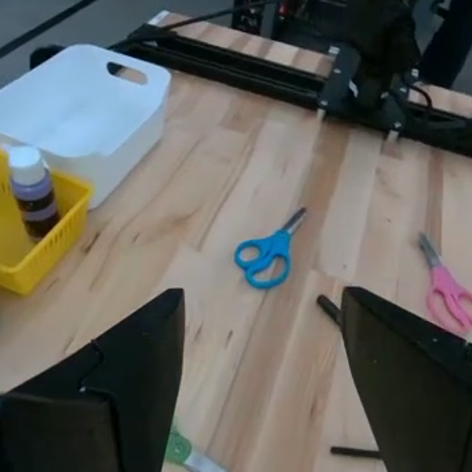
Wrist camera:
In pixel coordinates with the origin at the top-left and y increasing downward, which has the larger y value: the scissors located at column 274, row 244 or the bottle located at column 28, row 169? the scissors
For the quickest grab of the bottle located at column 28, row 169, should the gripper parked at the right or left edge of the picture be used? left
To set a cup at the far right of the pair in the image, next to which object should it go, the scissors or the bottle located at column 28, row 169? the scissors
